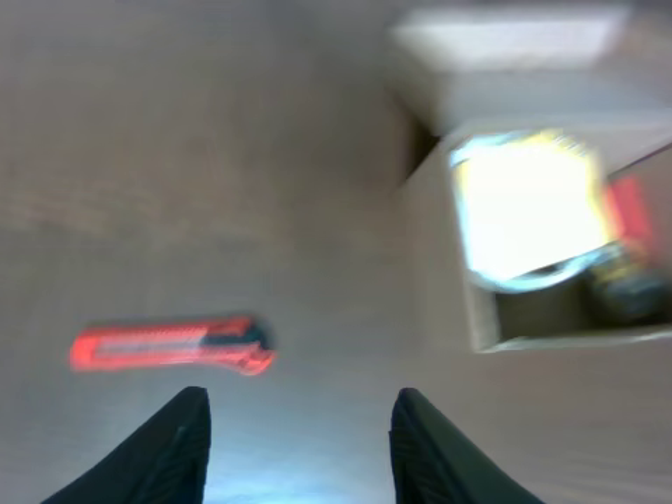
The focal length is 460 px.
estimated depth of the surface at (x=364, y=245) = 38 centimeters.
estimated depth of the box at (x=574, y=322) = 39 centimeters.
estimated depth of the surface at (x=333, y=67) = 40 centimeters.
estimated depth of the surface at (x=543, y=157) = 31 centimeters.
estimated depth of the surface at (x=255, y=88) = 39 centimeters.
estimated depth of the surface at (x=9, y=149) = 35 centimeters.
